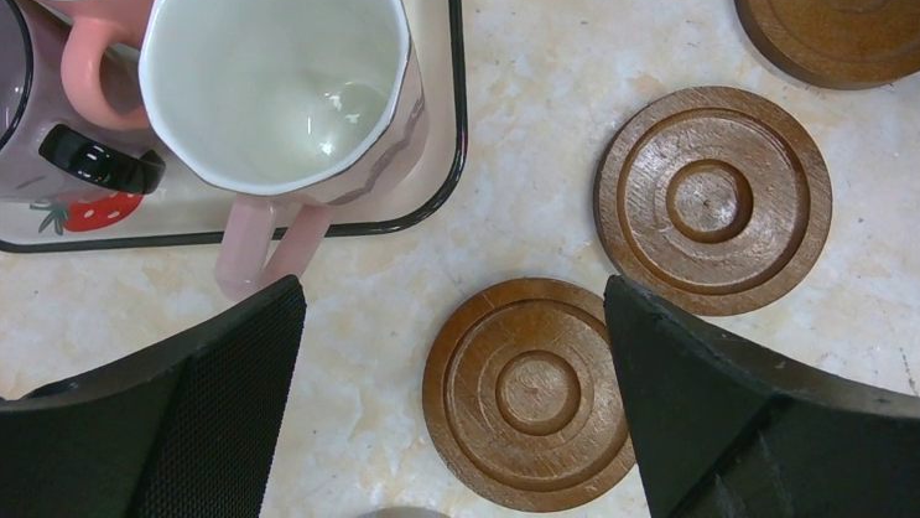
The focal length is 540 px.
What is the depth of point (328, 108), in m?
0.266
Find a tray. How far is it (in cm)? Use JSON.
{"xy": [180, 215], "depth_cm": 27.6}
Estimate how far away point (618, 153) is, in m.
0.257
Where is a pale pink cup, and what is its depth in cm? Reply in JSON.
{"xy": [281, 81], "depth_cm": 24.3}
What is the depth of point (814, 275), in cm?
25.8
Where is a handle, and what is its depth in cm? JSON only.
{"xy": [95, 34], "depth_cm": 18.7}
